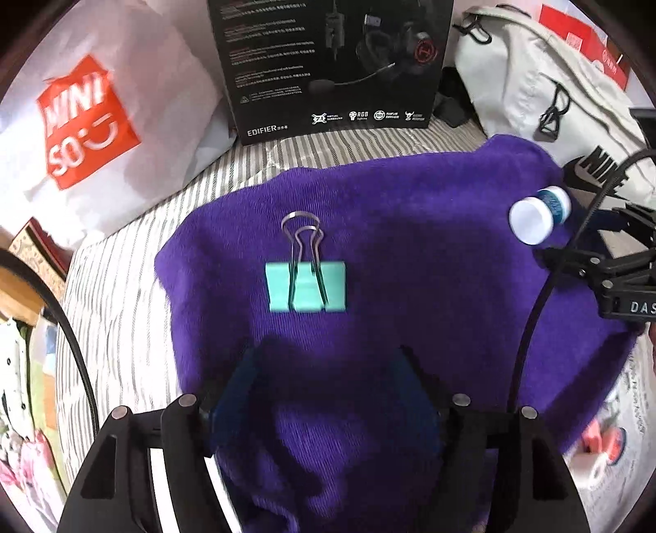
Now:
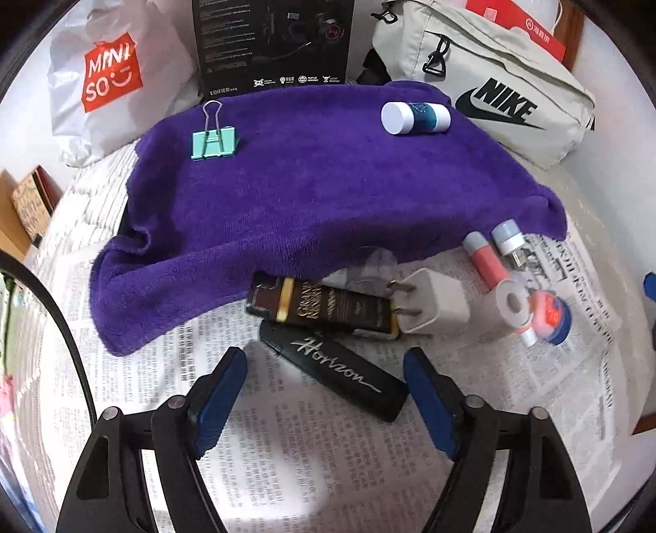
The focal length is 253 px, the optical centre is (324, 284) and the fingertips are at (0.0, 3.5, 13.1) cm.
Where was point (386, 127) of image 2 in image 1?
[518, 233]
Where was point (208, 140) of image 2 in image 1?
[297, 280]
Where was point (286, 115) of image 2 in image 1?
[395, 208]
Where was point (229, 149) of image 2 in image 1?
[338, 301]
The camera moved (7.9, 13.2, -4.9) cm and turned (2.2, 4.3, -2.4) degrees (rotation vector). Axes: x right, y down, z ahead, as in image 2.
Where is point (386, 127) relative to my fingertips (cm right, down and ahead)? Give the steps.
In image 1: (518, 233)
Lens distortion: too large to triangulate
Estimated depth ~ 21.8 cm
Right of the camera ~ 6.5 cm
Down from the camera ~ -16.2 cm
From the fingertips = (right, down, depth) - fingertips = (6.5, -16.2, 21.8) - (0.0, 3.5, 13.1) = (6.5, -19.7, 8.7) cm
Between the fingers? no
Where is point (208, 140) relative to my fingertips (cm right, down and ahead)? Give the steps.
In image 1: (297, 280)
Lens distortion: too large to triangulate
Estimated depth ~ 17.8 cm
Right of the camera ~ -10.2 cm
Down from the camera ~ -12.8 cm
From the fingertips = (right, down, depth) - fingertips = (-10.2, -12.8, 17.8) - (0.0, 3.5, 13.1) = (-10.2, -16.3, 4.7) cm
Between the fingers? no
